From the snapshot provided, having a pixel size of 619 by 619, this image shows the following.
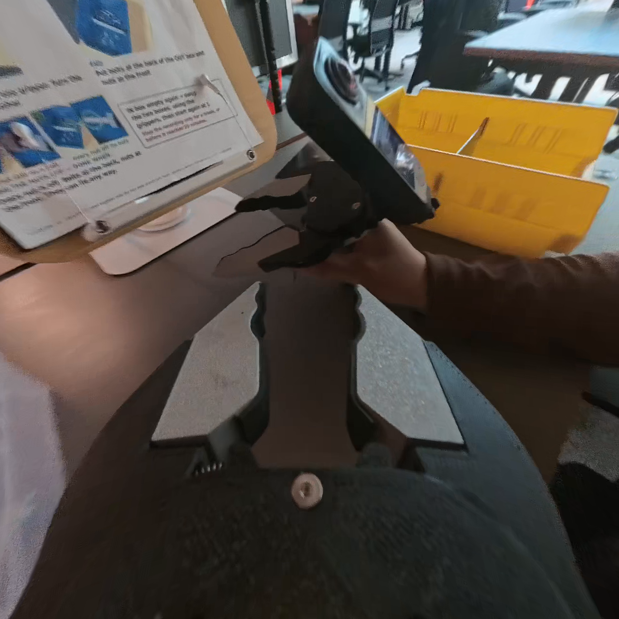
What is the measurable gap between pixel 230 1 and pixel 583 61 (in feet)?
4.301

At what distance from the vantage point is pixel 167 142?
28.5 cm

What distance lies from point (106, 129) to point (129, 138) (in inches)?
0.74

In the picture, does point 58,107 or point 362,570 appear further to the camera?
point 58,107

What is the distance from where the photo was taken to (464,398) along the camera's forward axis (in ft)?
0.237

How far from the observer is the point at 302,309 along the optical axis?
29.0 centimetres

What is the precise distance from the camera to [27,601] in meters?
0.041

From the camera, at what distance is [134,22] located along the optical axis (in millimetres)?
257

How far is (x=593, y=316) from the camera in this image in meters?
0.206

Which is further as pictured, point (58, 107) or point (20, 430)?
point (58, 107)

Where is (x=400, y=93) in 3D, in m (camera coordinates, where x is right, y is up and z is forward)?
(0.148, 0.348, 0.419)

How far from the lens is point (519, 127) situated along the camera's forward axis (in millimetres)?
373

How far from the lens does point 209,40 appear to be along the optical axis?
301mm

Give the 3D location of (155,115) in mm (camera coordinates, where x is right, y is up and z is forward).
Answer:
(-164, 206, 276)

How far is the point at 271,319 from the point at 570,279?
0.869 feet

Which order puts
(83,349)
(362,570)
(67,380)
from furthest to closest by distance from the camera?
(83,349) → (67,380) → (362,570)

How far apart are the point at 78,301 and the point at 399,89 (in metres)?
0.551

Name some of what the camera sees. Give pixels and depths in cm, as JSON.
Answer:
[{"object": "yellow divided bin", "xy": [509, 181], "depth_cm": 25.9}, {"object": "dark table", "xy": [100, 321], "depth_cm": 29.6}, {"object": "printed instruction sheet", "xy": [127, 127], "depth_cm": 26.3}]
